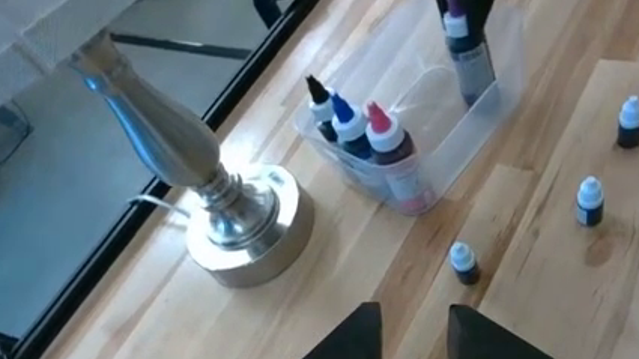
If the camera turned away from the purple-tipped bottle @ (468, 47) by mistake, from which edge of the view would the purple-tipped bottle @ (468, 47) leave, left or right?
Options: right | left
right
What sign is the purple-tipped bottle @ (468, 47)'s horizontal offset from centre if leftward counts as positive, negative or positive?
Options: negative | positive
negative
